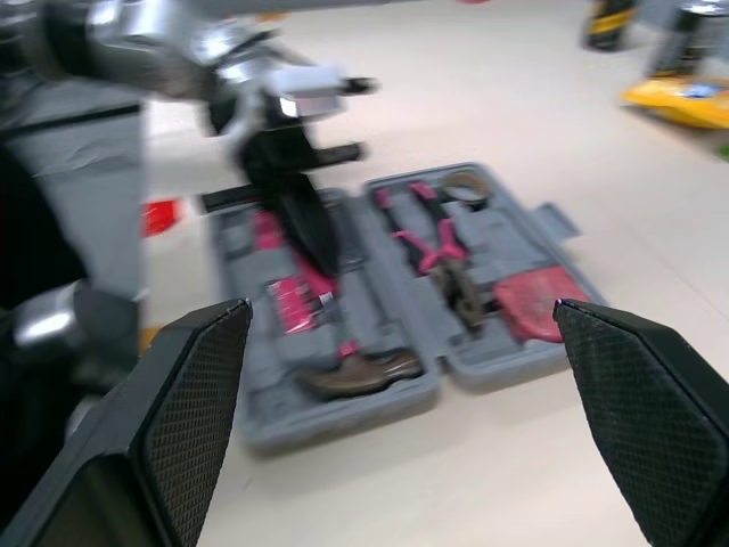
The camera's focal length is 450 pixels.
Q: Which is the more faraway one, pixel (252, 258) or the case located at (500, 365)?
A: Pixel (252, 258)
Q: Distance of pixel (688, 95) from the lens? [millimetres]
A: 444mm
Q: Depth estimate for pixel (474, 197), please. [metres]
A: 0.379m
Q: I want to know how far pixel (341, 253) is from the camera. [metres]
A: 0.323m
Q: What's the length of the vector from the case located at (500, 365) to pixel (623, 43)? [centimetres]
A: 60.4cm
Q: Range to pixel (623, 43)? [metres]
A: 0.627m
